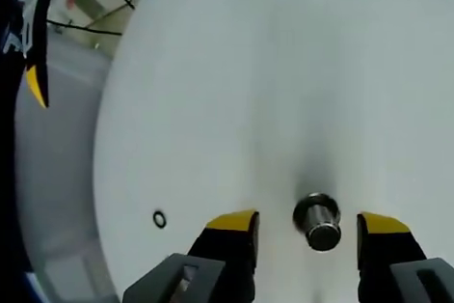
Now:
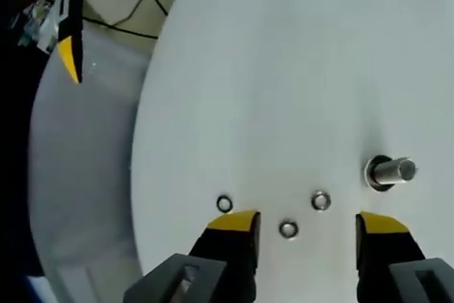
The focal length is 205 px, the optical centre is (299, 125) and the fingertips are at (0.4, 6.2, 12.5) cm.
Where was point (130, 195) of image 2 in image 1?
[93, 196]
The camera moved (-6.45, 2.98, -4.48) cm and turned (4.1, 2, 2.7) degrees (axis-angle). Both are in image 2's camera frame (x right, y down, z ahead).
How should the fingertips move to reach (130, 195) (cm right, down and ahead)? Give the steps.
Same point in image 1: (93, 196)
Lens distortion: too large to triangulate
Estimated depth: about 18.7 cm
Right of the camera: about -21.9 cm
Down from the camera: about 9.0 cm
Offset = (right, down, depth) - fingertips = (-21.9, 9.0, 18.7) - (0.4, 6.2, 12.5) = (-22.3, 2.8, 6.2) cm
Would the fingertips close on that exact spot? no
